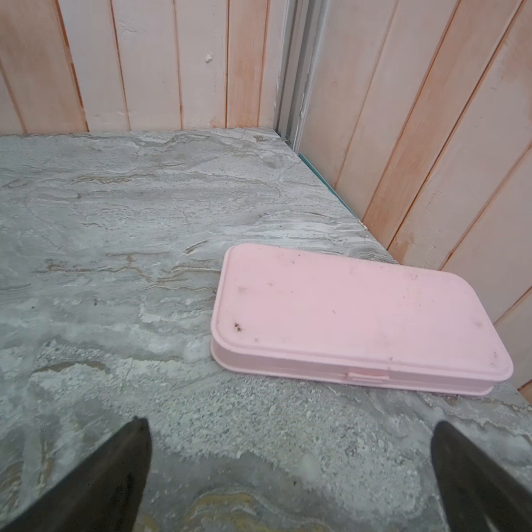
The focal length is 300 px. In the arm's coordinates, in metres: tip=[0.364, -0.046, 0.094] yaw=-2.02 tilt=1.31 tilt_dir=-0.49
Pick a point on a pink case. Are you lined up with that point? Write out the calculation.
Pink case: pixel (352, 316)
Where the gripper would land if lowered vertically: (266, 507)
Error right in the picture ≈ 0.050 m
Error up in the picture ≈ 0.096 m
Picture right, in the arm's axes = (cos(yaw), sin(yaw)) = (cos(-2.02), sin(-2.02)) = (-0.434, -0.901)
Picture up, in the arm's axes = (-sin(yaw), cos(yaw)) = (0.901, -0.434)
Move = error right × picture right + error up × picture up = 0.050 × (-0.434, -0.901) + 0.096 × (0.901, -0.434) = (0.065, -0.087) m
Target = tip + move = (0.364, -0.046) + (0.065, -0.087) = (0.429, -0.133) m
Length of the move = √(0.065² + (-0.087)²) = 0.109 m
Lined up (within 0.02 m)? 0.109 ≥ 0.02, so no
